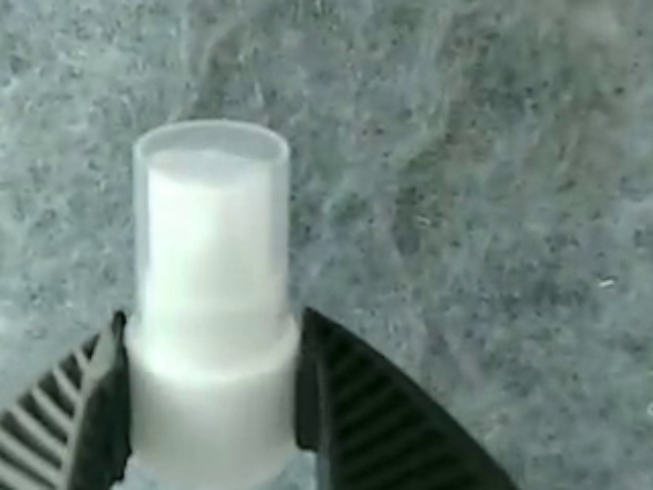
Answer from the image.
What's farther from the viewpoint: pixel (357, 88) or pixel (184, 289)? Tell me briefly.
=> I'd go with pixel (357, 88).
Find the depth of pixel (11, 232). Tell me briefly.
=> Maybe 5.9 inches.
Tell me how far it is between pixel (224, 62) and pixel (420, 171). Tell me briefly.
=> Somewhere around 1.5 inches.
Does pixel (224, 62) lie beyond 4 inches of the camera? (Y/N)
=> Y
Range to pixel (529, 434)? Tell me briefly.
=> About 6.6 inches.
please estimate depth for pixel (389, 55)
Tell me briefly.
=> Depth: 6.1 inches.
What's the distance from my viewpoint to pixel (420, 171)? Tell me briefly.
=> That's 6.2 inches.
